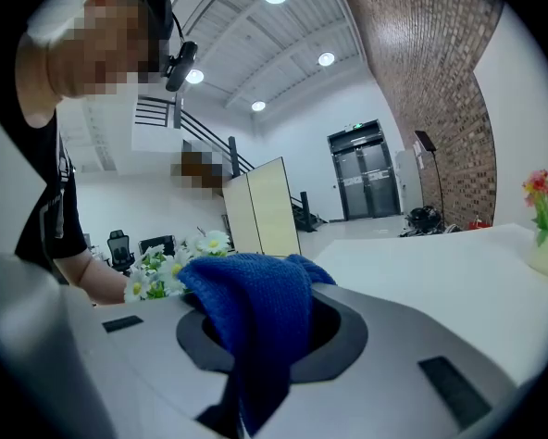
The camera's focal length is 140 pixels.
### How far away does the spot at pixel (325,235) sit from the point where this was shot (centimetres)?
361.0 centimetres

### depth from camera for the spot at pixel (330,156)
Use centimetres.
453.6 centimetres

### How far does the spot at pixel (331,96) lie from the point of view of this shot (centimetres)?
386.0 centimetres

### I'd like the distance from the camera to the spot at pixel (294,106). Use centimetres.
475.9 centimetres

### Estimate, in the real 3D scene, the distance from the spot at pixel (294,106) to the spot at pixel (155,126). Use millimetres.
5169 millimetres

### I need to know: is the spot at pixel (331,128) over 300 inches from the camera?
no

